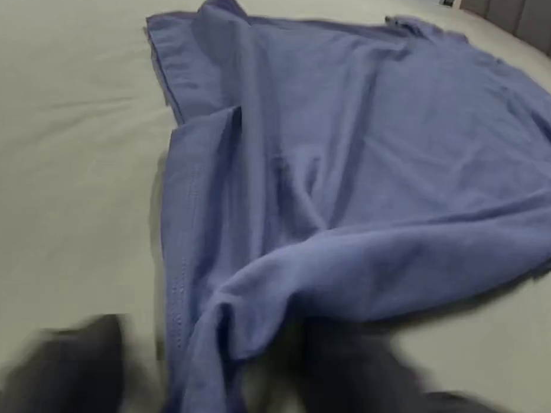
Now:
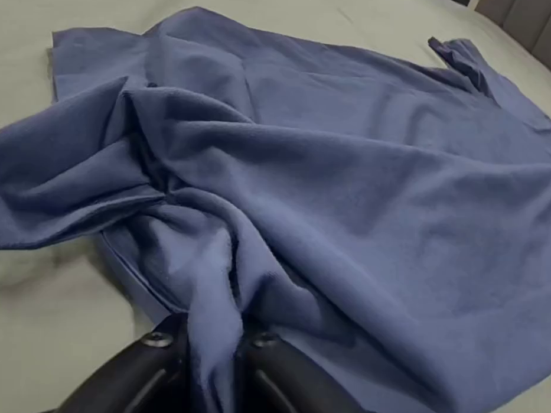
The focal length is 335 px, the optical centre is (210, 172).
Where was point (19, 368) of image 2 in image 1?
[150, 188]
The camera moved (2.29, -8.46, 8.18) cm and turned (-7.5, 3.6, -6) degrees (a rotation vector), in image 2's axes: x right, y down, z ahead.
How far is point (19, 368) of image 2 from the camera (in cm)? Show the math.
In image 1: (150, 188)
Lens distortion: too large to triangulate
Depth ≈ 8.9 cm
